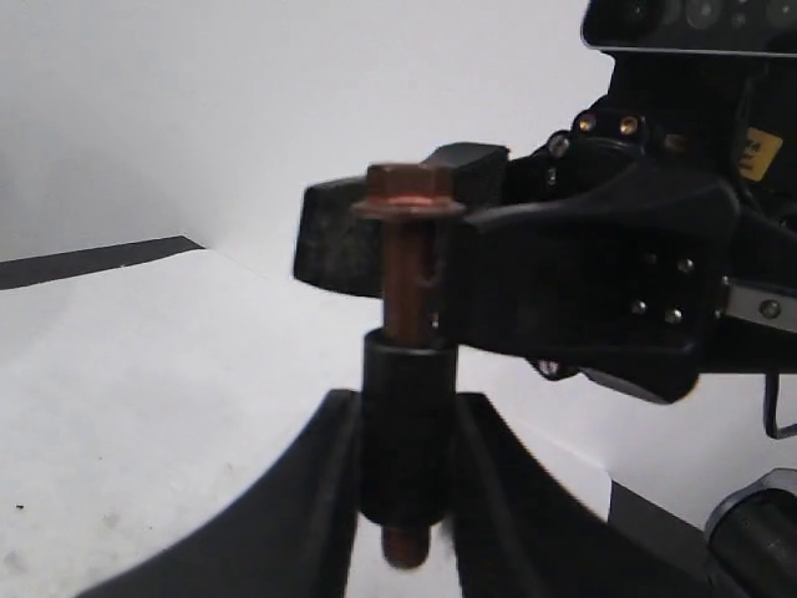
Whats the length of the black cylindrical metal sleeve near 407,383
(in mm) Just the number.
32

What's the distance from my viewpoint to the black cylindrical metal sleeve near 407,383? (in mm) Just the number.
104

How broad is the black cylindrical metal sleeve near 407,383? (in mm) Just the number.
16

